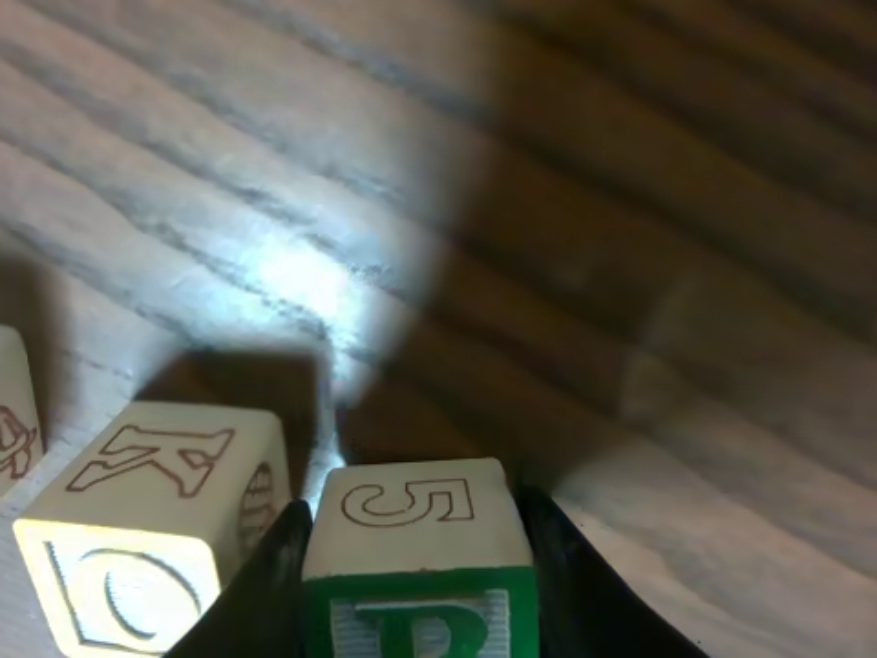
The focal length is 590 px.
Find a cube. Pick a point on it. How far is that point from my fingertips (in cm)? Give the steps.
Where the fingertips would meet: pixel (398, 544), depth ≈ 9.5 cm
Cube: pixel (419, 573), depth ≈ 7.1 cm
Ahead = object depth - fingertip depth = 7.1 - 9.5 = -2.4 cm
Right of the fingertips ≈ 0.3 cm
Down from the fingertips ≈ -0.5 cm
Straight-line distance = √(ahead² + right² + down²) = √((-2.4)² + 0.3² + (-0.5)²) = 2.5 cm
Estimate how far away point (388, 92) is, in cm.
7.8
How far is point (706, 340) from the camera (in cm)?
8.7
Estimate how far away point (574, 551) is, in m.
0.071
